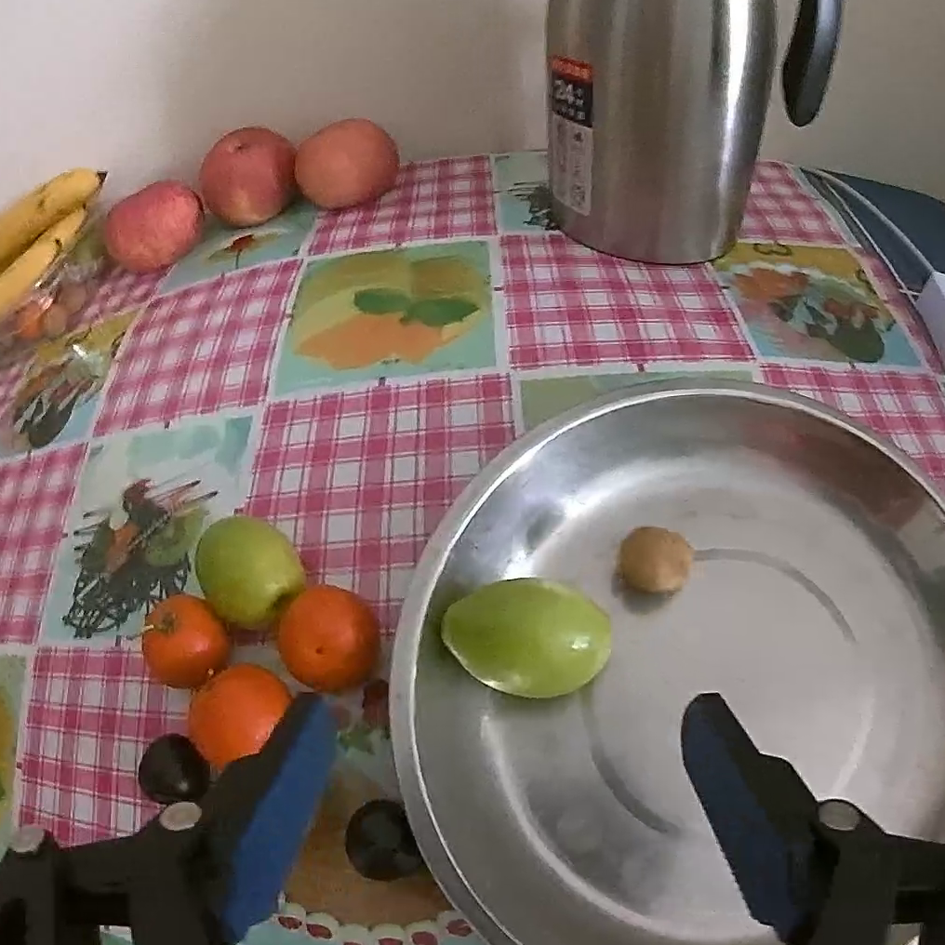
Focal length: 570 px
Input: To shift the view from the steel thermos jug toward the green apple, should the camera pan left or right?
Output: Left.
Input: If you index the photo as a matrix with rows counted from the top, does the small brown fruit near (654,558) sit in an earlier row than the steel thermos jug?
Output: No.
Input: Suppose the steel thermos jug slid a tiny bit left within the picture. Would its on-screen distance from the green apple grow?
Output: No.
